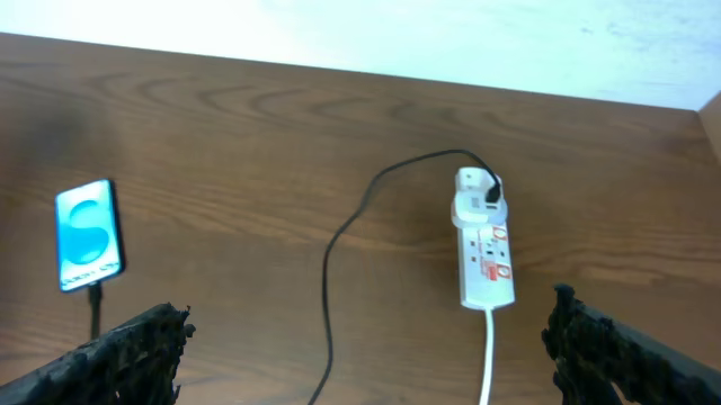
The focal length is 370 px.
What's the approach-axis offset to the narrow white power strip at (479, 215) from the fingertips? [inches] -> around 14.0in
How far laterally do the gripper fingers have to travel to be aligned with the narrow white power strip? [inches] -> right: 6.2in
